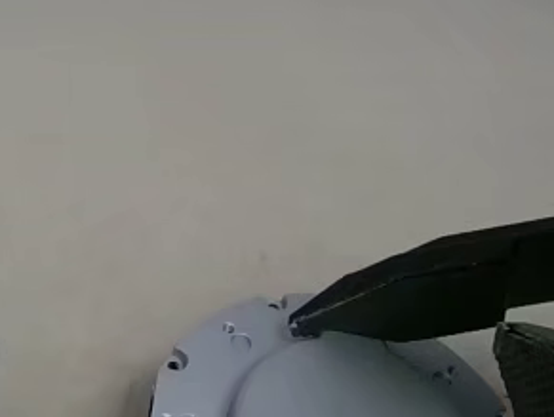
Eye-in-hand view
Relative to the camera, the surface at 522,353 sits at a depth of 10.2cm.
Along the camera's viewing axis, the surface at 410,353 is 19.2cm out.
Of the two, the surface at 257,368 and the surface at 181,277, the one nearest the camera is the surface at 257,368.
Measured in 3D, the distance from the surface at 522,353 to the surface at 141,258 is 16.2cm.
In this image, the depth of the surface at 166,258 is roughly 24.8cm.
